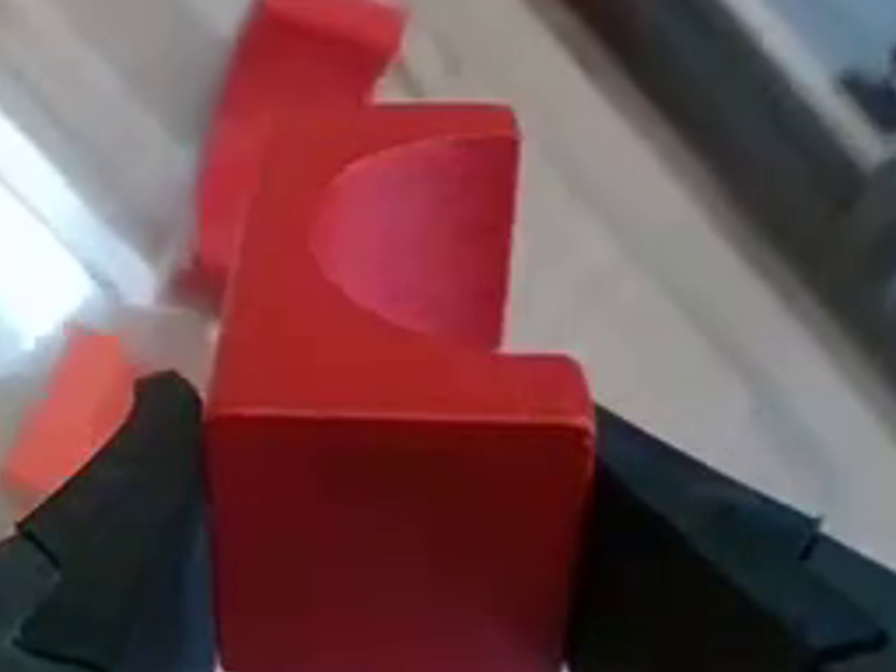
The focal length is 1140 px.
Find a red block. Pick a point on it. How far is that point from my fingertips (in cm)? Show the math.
Where the fingertips would meet: pixel (390, 434), depth ≈ 10.9 cm
Red block: pixel (393, 435), depth ≈ 8.5 cm
Forward = object depth − fingertip depth = 8.5 − 10.9 = -2.4 cm
Right of the fingertips ≈ -0.2 cm
Down from the fingertips ≈ -0.4 cm
Straight-line distance = √(forward² + right² + down²) = √((-2.4)² + (-0.2)² + (-0.4)²) = 2.4 cm
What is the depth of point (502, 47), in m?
0.267
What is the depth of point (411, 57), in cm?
26.2
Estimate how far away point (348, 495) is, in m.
0.087
